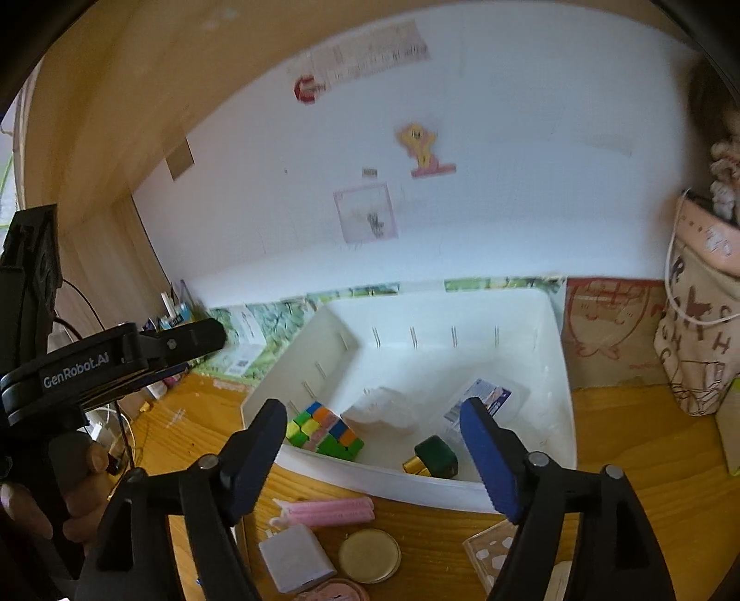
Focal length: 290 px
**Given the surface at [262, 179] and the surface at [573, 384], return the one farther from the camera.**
surface at [262, 179]

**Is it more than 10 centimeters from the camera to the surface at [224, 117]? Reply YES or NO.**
YES

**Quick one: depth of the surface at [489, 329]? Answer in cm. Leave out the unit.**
35.5

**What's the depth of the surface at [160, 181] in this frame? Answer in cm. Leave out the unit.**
39.3

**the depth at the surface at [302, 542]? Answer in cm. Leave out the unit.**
19.1

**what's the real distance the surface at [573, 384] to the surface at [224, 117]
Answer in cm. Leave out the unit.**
58.7

